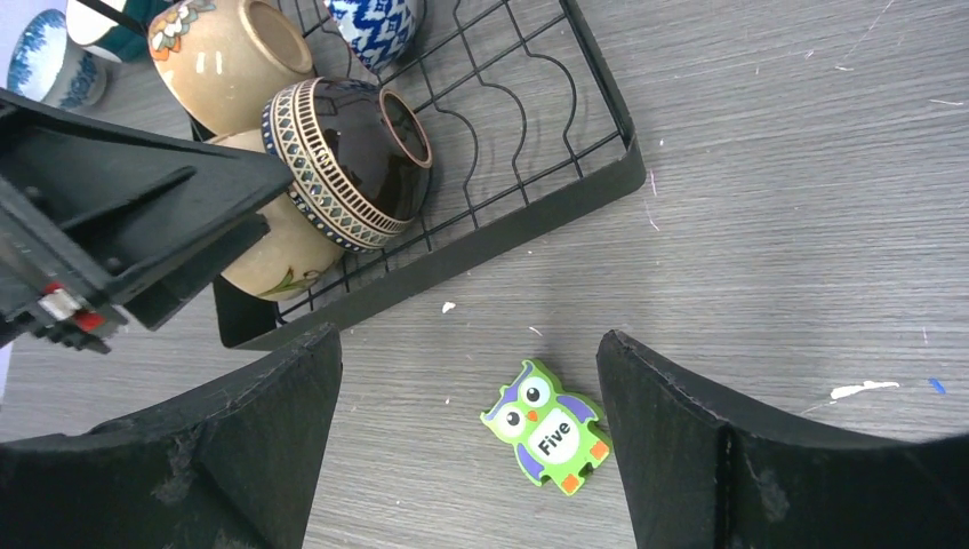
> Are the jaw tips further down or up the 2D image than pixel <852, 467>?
Up.
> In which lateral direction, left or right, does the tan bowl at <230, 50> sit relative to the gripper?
Left.
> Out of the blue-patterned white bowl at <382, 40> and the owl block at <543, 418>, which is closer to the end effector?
The owl block.
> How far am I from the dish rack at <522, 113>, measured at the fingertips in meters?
0.208 meters.
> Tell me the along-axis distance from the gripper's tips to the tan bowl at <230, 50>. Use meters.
0.242 meters.
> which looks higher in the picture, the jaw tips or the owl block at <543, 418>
The jaw tips.
